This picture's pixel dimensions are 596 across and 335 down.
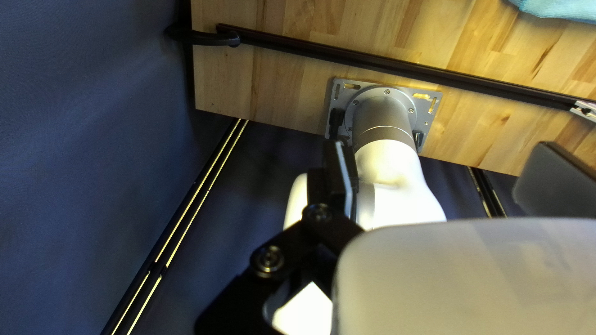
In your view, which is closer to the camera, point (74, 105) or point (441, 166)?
point (74, 105)

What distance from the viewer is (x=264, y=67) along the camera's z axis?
57.0 centimetres

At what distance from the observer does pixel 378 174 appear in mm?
397

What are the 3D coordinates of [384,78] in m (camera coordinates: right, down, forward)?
(0.148, -0.140, 0.555)

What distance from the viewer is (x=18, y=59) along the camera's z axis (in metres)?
0.29

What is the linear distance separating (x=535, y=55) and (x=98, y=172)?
64.4 cm

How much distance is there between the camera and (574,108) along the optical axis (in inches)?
20.53

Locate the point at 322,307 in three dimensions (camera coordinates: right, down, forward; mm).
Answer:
(26, 149, 337)

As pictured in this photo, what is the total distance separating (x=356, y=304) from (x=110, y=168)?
47.6cm

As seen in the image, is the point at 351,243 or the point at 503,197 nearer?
the point at 351,243

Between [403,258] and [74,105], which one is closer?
[403,258]

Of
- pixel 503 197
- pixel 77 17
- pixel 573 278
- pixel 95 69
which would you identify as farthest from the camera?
pixel 503 197

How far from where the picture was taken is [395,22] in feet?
1.64

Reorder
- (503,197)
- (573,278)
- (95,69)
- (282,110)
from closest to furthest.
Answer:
(573,278)
(95,69)
(282,110)
(503,197)

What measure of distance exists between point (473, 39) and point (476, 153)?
0.21 metres

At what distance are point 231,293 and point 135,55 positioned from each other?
18.11 inches

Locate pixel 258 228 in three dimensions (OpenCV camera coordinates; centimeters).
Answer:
(-8.9, 15.4, 77.0)

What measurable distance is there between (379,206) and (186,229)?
20.26 inches

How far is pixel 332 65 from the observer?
1.802 ft

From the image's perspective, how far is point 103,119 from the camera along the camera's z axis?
421 millimetres

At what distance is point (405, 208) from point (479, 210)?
1.603ft

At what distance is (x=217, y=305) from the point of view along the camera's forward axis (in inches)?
3.34

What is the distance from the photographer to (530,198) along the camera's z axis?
0.14 m
